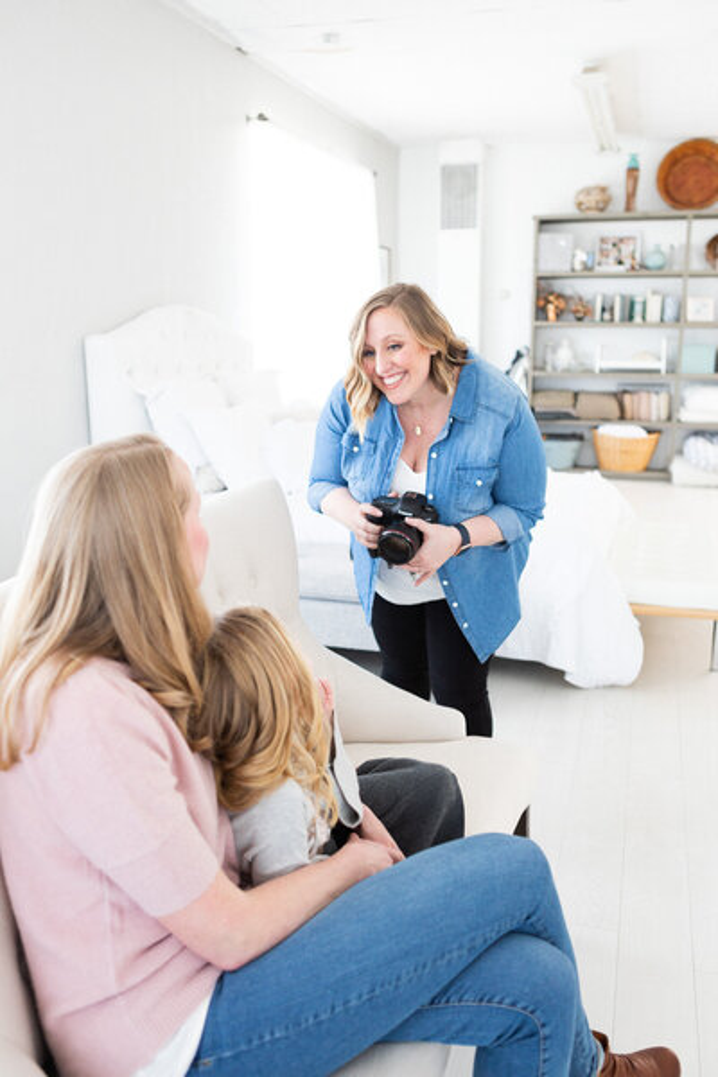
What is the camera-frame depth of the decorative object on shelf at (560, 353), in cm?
707.2
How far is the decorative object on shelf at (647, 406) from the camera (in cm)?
688.3
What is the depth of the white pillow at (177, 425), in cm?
346.7
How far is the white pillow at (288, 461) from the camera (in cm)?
347.9
